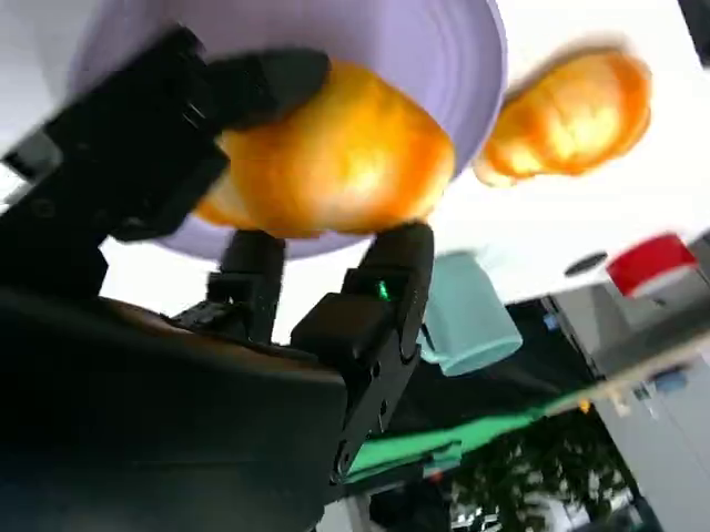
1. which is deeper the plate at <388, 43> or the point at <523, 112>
The point at <523, 112> is deeper.
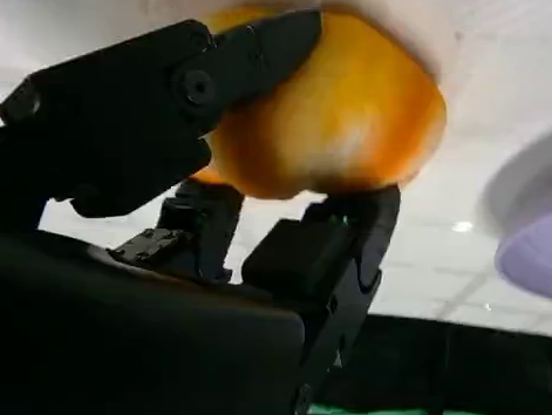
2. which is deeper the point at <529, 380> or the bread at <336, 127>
The point at <529, 380> is deeper.
